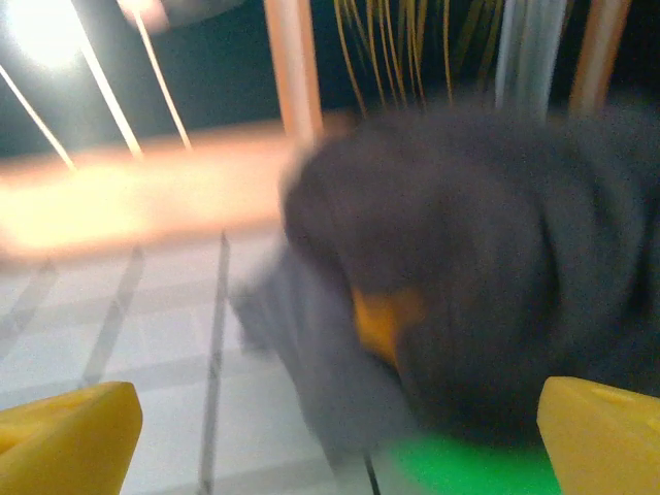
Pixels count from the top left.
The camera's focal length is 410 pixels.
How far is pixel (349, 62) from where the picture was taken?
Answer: around 16.9 inches
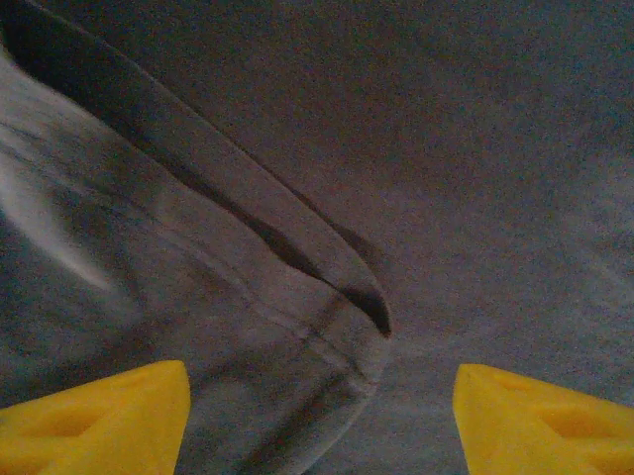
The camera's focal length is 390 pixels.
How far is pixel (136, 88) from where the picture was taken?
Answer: around 5.1 inches
